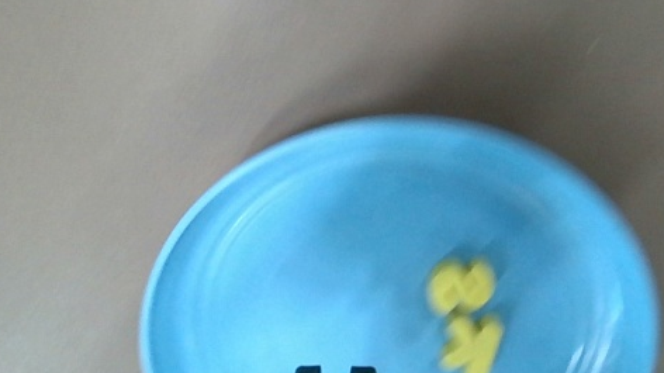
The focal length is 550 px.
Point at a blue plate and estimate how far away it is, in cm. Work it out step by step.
Position in the image: (303, 259)
Endpoints: (152, 273), (655, 316)
Size in the image = √((655 − 152)² + (316 − 273)²) = 505 px
Real size ≈ 18.6 cm
Depth = focal length × real size / size in the image = 550 × 18.6 / 505 = 20.3 cm
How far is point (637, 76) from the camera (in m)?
0.195
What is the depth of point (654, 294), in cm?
22.6
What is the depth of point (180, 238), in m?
0.192
